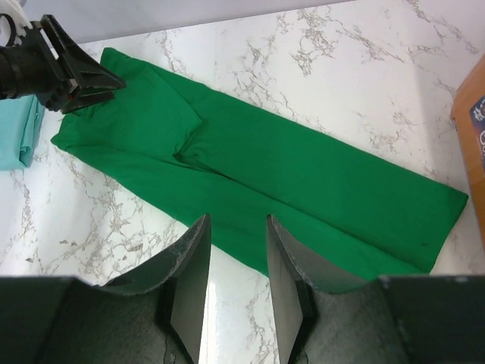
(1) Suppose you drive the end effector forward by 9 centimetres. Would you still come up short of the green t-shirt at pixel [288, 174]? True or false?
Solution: True
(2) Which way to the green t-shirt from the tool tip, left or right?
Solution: Right
